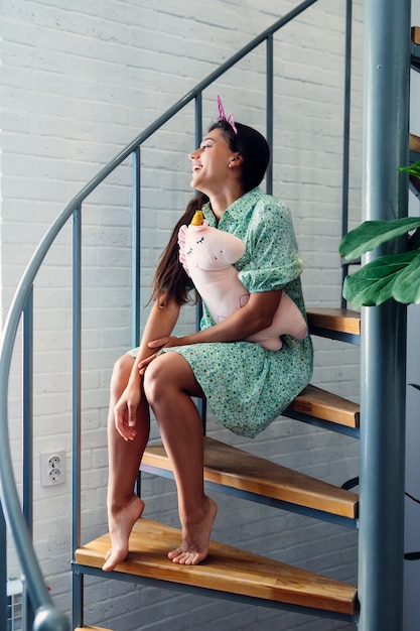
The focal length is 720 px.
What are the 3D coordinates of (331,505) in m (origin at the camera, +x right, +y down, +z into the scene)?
(0.33, 0.51, 1.95)

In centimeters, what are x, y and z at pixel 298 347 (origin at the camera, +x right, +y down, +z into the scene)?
(26, 9, 209)

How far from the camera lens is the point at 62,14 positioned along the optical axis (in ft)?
8.21

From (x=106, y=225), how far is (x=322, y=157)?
3.63 ft

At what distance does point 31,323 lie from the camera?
6.39 ft

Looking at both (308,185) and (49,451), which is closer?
(49,451)

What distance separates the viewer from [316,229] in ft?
10.6

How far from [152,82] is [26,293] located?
1.23 metres

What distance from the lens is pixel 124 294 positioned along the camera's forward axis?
2.71m

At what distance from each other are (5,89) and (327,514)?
1.69 metres

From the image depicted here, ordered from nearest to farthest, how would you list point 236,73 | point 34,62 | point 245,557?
point 245,557 → point 34,62 → point 236,73

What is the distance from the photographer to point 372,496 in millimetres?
1892

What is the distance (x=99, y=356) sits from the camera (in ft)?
8.76

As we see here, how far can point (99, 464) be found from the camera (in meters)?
2.68

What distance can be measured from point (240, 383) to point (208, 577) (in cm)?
51

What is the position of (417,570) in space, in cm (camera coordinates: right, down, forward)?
(95, 117, 333)

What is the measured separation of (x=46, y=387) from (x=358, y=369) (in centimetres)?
155

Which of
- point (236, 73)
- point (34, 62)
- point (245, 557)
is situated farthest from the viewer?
point (236, 73)

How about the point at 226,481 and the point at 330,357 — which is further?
the point at 330,357

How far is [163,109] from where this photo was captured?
274 centimetres

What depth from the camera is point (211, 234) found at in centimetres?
202

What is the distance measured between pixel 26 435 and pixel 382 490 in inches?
36.9
